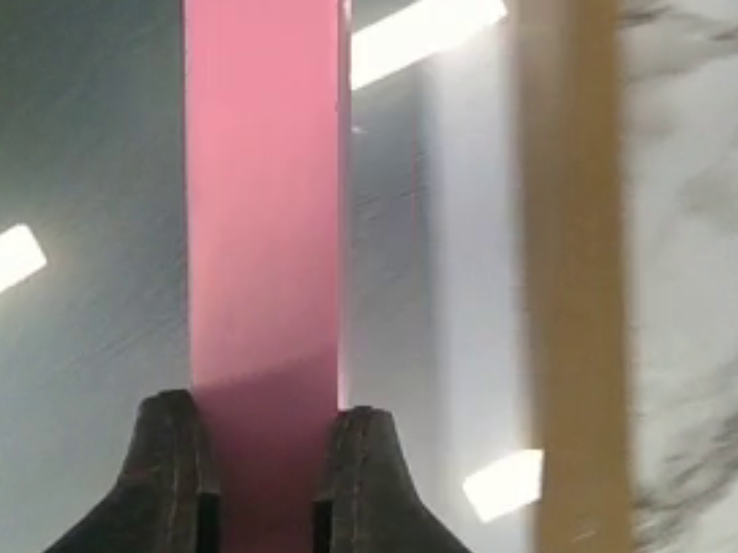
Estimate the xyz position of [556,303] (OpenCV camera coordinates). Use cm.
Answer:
(4.1, 0.6, 23.6)

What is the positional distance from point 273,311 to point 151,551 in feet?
0.166

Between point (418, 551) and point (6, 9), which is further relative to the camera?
point (6, 9)

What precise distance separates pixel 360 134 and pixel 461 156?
0.022 meters

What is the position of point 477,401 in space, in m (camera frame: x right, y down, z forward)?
(0.024, 0.028, 0.237)

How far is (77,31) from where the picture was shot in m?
0.221

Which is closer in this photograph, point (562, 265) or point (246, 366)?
point (246, 366)

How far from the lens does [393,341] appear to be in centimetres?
23.4

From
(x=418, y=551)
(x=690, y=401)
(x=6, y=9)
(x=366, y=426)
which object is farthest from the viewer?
(x=690, y=401)

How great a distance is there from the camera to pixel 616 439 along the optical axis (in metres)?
0.239

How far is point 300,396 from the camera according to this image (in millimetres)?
139

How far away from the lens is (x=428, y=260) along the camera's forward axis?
9.17 inches

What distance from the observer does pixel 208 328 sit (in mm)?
137

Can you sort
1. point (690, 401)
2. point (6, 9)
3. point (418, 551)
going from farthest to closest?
1. point (690, 401)
2. point (6, 9)
3. point (418, 551)

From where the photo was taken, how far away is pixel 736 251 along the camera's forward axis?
23.9cm

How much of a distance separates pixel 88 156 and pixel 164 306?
35mm

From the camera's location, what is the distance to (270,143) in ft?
0.442

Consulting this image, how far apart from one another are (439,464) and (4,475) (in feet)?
0.313

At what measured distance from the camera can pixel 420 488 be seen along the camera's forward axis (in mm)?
238

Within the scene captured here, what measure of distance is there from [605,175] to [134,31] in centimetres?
10.5

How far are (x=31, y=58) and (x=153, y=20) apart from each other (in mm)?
27

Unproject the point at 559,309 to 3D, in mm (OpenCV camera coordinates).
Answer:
(41, 7, 236)

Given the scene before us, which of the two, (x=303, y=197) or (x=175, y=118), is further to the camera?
(x=175, y=118)
